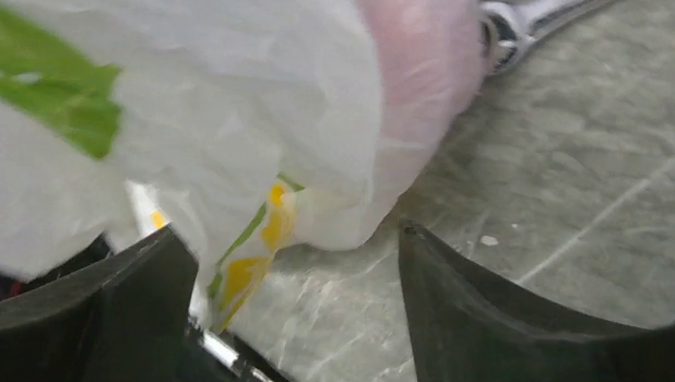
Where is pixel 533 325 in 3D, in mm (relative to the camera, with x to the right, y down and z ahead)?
(28, 19, 70)

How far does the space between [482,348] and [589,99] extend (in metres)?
0.216

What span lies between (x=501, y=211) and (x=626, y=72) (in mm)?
93

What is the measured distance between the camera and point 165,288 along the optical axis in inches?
4.57

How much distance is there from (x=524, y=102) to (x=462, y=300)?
0.203m

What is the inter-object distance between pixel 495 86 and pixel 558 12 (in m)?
0.049

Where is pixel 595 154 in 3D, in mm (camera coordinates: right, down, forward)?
(131, -19, 246)

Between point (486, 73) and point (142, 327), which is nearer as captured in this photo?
point (142, 327)

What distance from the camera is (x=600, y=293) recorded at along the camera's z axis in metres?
0.242

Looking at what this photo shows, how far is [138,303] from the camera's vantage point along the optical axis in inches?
3.86

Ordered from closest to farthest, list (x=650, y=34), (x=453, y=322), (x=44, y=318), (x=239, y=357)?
1. (x=44, y=318)
2. (x=453, y=322)
3. (x=650, y=34)
4. (x=239, y=357)

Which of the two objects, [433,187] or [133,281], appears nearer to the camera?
[133,281]

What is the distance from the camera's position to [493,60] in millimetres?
262

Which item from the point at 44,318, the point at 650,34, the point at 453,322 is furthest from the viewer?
the point at 650,34

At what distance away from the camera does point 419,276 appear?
0.386ft

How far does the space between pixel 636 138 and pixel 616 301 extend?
8.1 cm

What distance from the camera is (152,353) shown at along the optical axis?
108 mm

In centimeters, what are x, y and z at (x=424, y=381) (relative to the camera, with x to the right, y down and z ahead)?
(2.1, 4.6, 11.9)

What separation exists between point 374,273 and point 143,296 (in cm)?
19.5

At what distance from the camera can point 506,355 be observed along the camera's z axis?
67 millimetres

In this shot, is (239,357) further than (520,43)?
Yes

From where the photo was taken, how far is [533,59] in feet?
0.849

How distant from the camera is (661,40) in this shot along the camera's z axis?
9.36 inches
